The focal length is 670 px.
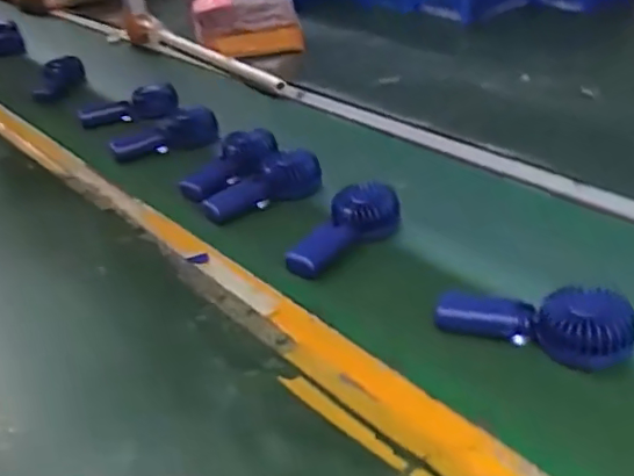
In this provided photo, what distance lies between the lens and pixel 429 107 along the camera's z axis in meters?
1.292

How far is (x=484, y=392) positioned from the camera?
0.679 m

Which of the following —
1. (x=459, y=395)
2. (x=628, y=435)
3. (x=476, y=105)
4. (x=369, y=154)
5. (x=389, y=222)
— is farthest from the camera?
(x=476, y=105)

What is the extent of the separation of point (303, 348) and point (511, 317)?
0.676 ft

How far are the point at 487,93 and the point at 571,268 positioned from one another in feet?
2.040

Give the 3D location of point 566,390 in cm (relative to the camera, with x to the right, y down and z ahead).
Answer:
(23.9, 14.7, 64.5)

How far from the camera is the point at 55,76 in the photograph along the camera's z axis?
1.267 metres

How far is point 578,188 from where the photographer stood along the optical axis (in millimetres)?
874

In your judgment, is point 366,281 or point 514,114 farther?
point 514,114

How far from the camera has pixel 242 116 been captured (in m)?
1.318

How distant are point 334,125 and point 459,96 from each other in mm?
277

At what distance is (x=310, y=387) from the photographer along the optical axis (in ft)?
2.008

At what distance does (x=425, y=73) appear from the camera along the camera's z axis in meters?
1.345

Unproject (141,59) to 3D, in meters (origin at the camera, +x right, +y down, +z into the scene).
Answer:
(-0.404, -0.410, 1.544)

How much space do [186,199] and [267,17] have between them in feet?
2.026

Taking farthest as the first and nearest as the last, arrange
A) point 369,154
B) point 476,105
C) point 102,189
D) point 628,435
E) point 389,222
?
1. point 476,105
2. point 369,154
3. point 102,189
4. point 389,222
5. point 628,435

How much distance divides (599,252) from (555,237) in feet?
0.176

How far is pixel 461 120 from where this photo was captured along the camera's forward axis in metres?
1.344

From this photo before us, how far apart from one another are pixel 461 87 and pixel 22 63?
87.7 cm

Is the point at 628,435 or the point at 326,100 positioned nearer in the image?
the point at 628,435

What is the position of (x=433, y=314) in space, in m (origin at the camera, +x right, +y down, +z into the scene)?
(0.120, 0.078, 0.693)

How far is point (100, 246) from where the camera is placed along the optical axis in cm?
85.1

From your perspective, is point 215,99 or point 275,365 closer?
point 275,365
